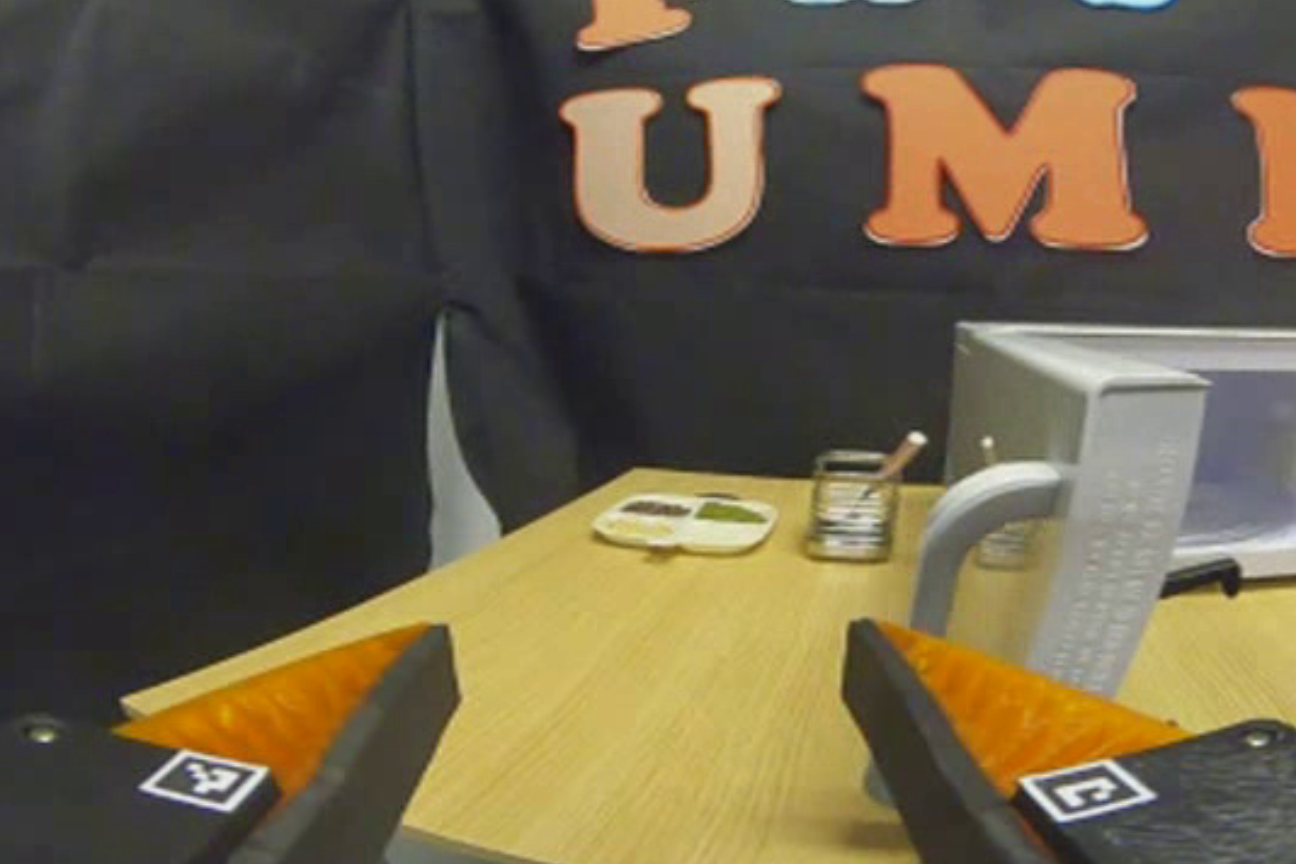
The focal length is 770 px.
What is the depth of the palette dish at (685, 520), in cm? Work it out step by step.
Real size ≈ 16.9 cm
Edges: (598, 517), (772, 528)
Size in pixels = √((772 - 598)² + (528 - 517)²) = 174 px
Distance from the camera = focal length · real size / size in pixels = 770 · 16.9 / 174 = 74.8 cm
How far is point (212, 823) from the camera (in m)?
0.06
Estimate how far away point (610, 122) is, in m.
1.11
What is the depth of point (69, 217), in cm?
63.9
